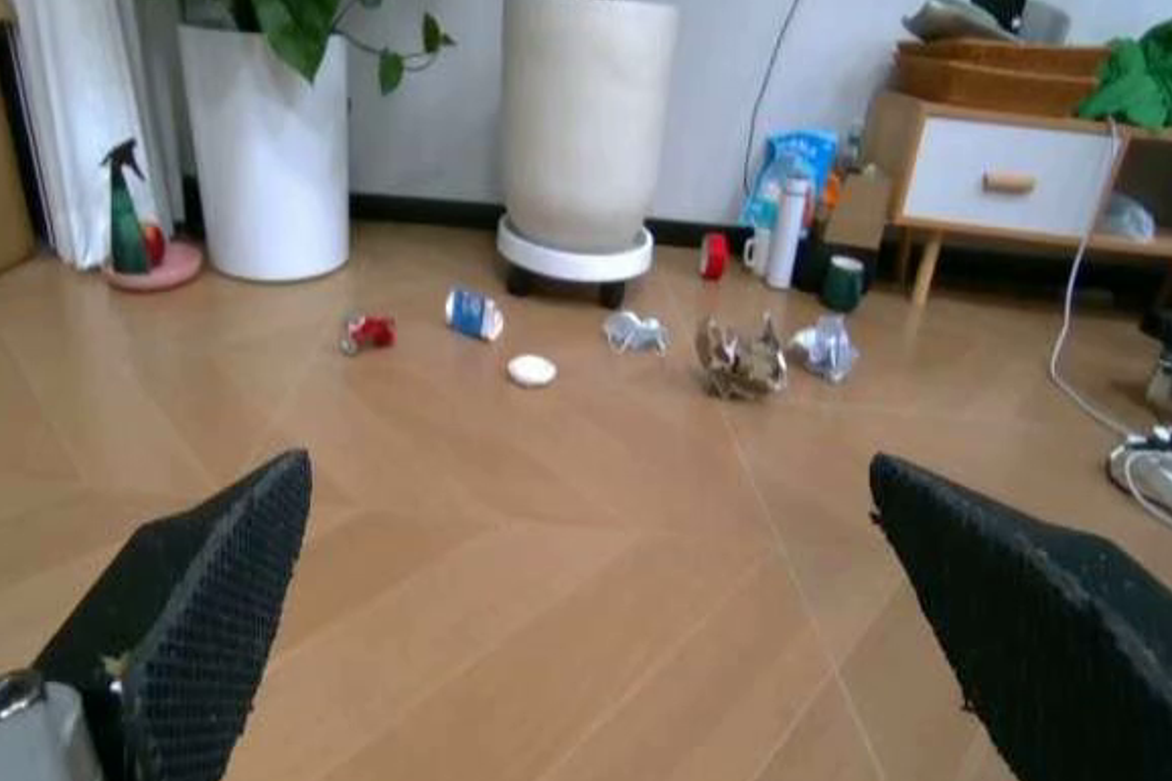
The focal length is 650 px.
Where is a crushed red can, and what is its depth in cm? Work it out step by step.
Pixel: (361, 331)
Edges: (343, 334), (394, 334)
Apparent size = 394 - 343 = 51 px
Real size ≈ 10.5 cm
Distance = focal length × real size / apparent size = 650 × 10.5 / 51 = 133.8 cm
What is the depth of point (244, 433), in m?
1.09
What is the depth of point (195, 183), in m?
1.91
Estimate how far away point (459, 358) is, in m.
1.36
